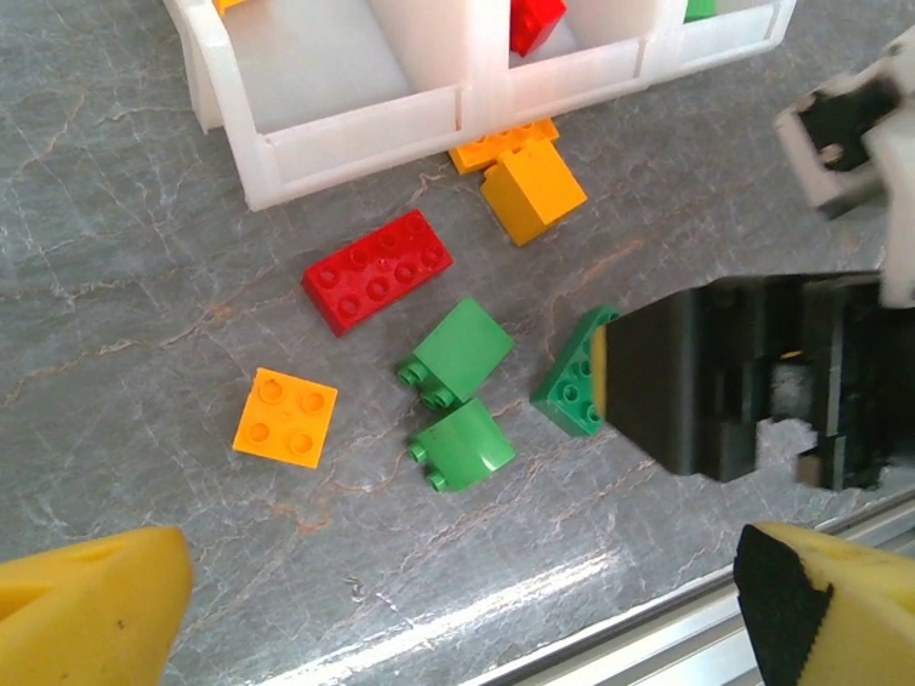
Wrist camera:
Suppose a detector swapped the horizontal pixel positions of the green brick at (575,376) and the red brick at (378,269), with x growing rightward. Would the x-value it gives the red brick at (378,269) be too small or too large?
too large
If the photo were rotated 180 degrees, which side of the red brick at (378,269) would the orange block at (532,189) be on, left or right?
left
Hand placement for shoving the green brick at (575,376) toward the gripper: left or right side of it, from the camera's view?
right
